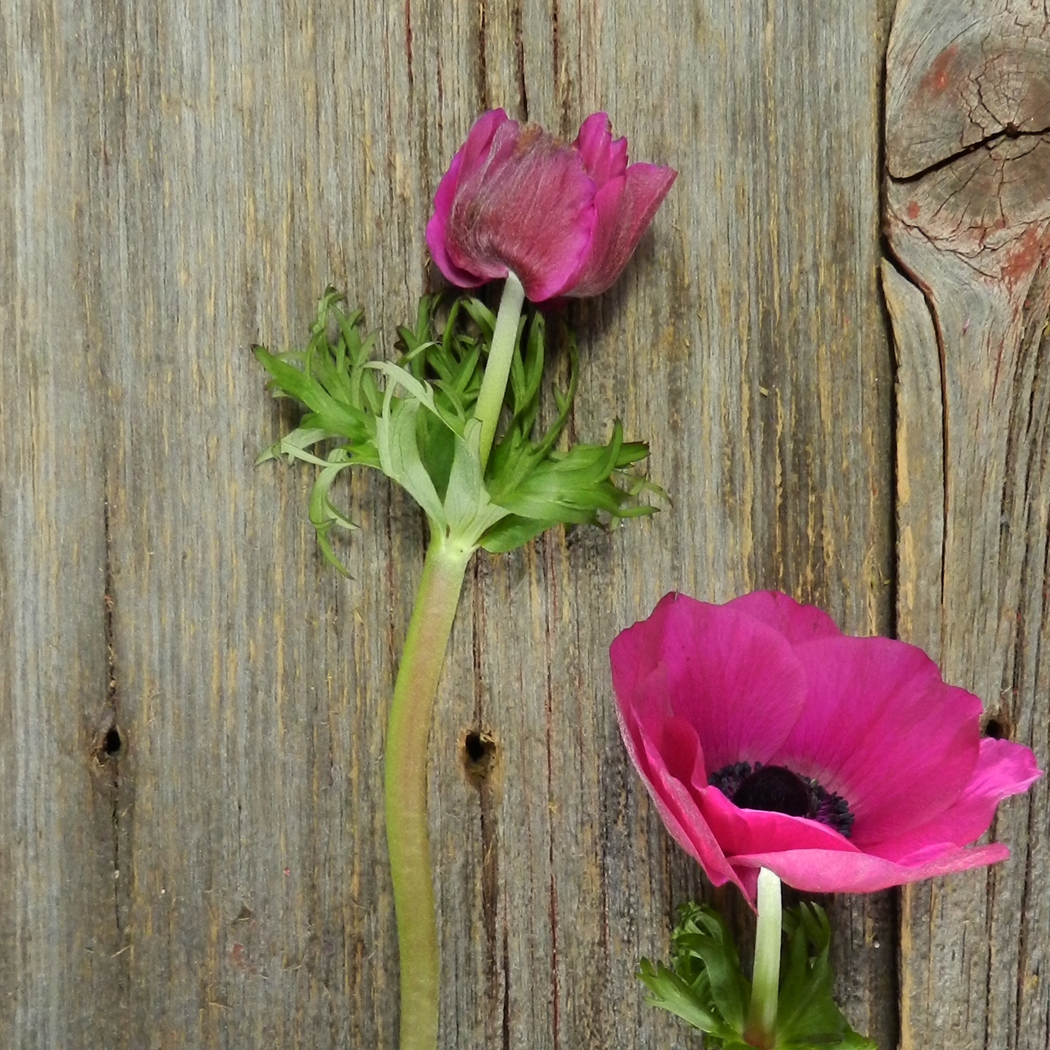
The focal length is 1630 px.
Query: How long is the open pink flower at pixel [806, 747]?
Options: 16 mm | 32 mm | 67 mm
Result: 67 mm
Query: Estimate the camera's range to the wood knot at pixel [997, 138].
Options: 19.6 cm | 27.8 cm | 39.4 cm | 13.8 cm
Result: 27.8 cm
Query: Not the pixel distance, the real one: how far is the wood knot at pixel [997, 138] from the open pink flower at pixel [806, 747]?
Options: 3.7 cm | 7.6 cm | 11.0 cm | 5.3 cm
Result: 11.0 cm
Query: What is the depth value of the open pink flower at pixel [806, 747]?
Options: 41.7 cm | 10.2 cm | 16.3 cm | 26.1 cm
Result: 26.1 cm
